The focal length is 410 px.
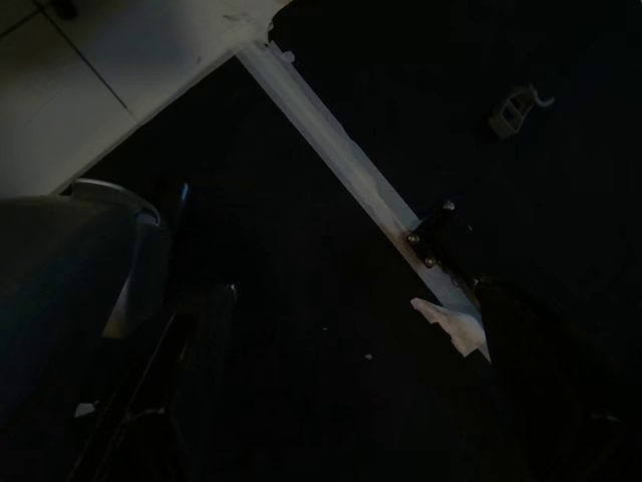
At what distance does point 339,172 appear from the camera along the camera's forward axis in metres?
0.53

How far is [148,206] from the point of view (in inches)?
9.66

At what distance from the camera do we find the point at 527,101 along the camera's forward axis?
0.47m

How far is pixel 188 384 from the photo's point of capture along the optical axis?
2.83 inches

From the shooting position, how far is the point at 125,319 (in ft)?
0.70

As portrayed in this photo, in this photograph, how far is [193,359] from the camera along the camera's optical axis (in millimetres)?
75

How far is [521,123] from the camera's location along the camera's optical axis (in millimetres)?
467

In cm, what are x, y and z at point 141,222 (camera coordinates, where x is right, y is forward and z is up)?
(-10.7, 24.3, 0.8)

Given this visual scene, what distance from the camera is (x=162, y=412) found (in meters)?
0.06

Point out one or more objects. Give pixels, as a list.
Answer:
- white scrap (451,326)

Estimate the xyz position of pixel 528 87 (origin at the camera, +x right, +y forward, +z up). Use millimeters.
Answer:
(238, 466, 171)
